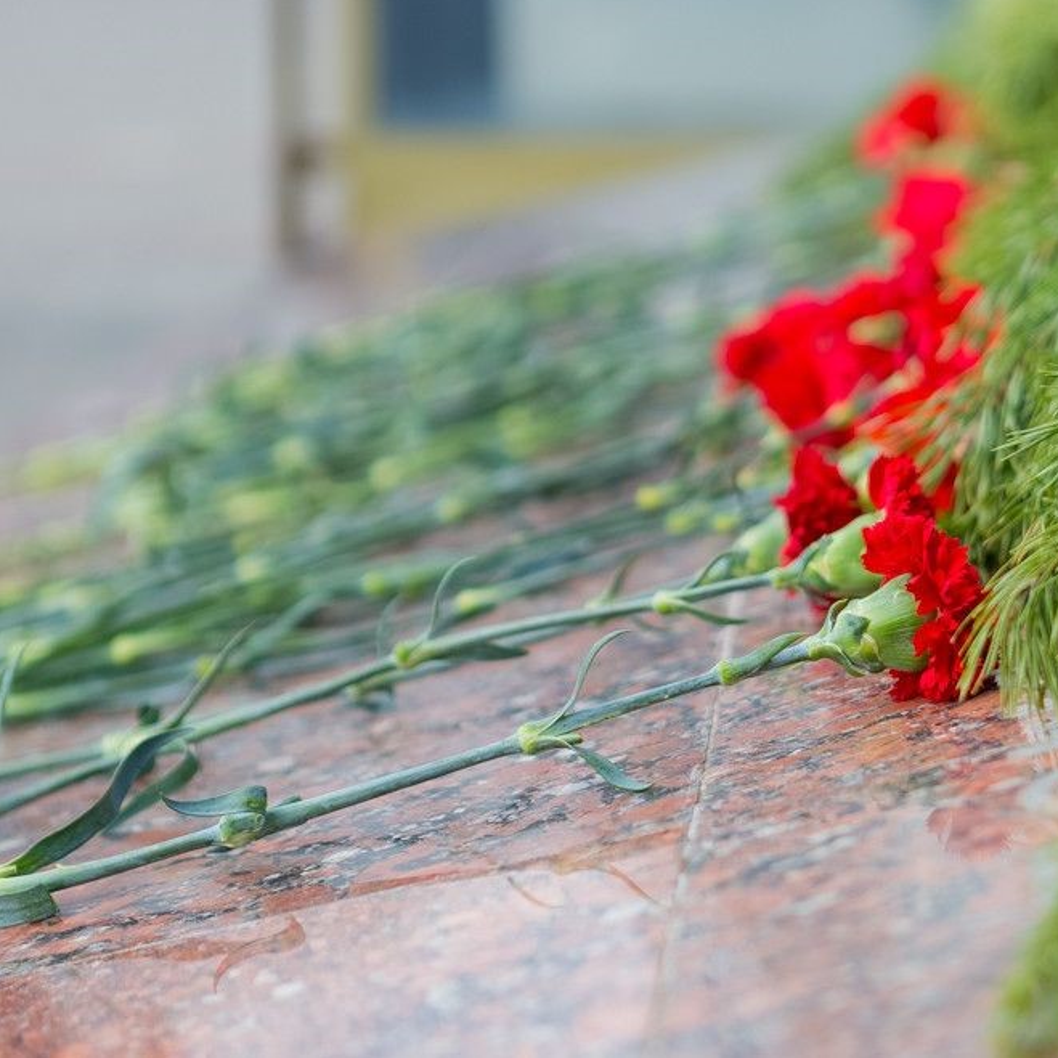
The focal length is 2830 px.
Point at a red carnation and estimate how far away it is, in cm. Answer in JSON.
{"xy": [930, 593], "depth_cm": 78.1}
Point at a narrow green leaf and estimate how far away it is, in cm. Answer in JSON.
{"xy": [90, 811], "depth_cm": 83.6}
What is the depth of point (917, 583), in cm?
78.0
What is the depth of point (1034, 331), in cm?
83.0
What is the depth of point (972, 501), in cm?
82.3
